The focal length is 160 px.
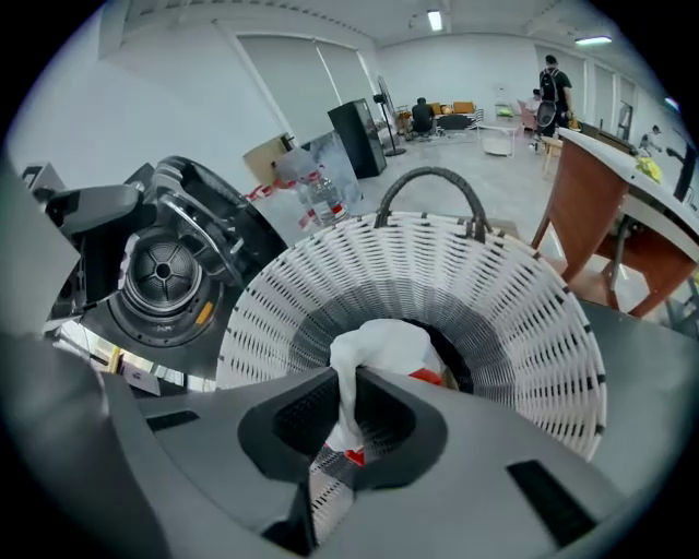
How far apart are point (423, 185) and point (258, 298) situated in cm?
198.1

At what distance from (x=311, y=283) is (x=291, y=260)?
0.056m

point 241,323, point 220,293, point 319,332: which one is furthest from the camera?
point 220,293

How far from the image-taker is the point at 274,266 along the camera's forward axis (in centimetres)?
25.7

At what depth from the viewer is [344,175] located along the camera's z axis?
1489 mm

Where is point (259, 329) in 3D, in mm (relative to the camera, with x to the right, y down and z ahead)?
(-149, 78, 252)

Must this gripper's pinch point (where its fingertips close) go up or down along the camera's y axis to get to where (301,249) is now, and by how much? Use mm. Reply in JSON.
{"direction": "up", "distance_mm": 105}

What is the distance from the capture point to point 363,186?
2.035 m

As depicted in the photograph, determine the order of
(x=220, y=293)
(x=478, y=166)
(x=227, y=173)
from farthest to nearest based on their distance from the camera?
(x=478, y=166) → (x=227, y=173) → (x=220, y=293)

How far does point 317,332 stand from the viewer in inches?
13.87

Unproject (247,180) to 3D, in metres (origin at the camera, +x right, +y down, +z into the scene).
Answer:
(-0.907, -0.922, 1.214)

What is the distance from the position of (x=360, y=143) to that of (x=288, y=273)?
2368 mm

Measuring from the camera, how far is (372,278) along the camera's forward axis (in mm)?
285

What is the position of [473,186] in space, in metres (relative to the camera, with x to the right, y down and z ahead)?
(1.260, -0.973, 1.284)

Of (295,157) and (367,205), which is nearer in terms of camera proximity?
(295,157)

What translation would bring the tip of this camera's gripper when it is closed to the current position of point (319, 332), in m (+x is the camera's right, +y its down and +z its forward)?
(-0.057, 0.058, 0.249)

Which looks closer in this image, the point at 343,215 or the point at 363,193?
the point at 343,215

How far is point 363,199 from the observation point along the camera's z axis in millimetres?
1803

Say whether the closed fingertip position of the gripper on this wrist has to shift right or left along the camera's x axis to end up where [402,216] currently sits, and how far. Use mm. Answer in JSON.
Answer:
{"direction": "right", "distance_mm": 76}

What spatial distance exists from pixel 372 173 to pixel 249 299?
8.134 ft

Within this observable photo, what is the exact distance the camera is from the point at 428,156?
2.071m

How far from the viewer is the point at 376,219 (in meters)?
0.208

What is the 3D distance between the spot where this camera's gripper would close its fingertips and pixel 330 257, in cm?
18.2

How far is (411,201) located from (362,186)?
0.904 meters

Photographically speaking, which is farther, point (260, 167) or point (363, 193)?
point (363, 193)

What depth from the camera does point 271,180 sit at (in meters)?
1.377

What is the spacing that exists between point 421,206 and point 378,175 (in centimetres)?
115.5
